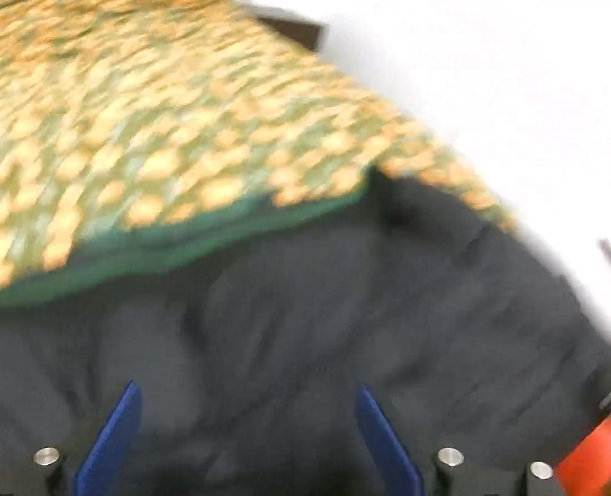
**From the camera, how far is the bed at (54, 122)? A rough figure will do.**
about 43cm

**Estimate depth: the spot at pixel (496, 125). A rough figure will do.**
about 118cm

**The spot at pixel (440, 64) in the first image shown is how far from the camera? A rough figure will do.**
about 131cm

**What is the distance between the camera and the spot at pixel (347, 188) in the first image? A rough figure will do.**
about 49cm

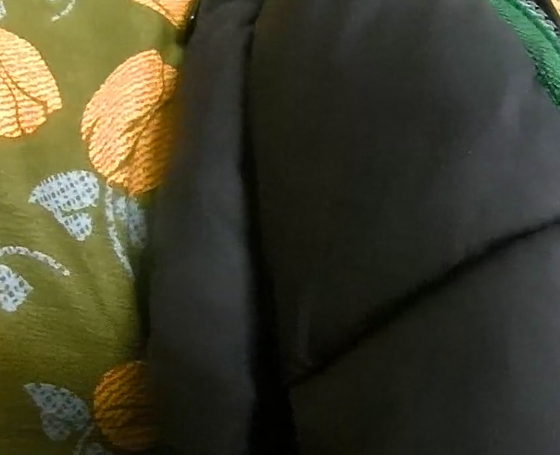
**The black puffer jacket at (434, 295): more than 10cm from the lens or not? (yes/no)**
no

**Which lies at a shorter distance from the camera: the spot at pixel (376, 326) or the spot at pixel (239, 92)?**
the spot at pixel (376, 326)

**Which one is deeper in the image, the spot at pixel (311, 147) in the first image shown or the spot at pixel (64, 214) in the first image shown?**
the spot at pixel (311, 147) in the first image shown

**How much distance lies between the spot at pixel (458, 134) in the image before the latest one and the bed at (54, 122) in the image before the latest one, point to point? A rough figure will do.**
about 145cm

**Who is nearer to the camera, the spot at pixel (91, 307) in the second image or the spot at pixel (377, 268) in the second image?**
the spot at pixel (377, 268) in the second image

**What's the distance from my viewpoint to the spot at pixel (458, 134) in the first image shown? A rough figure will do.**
about 136cm

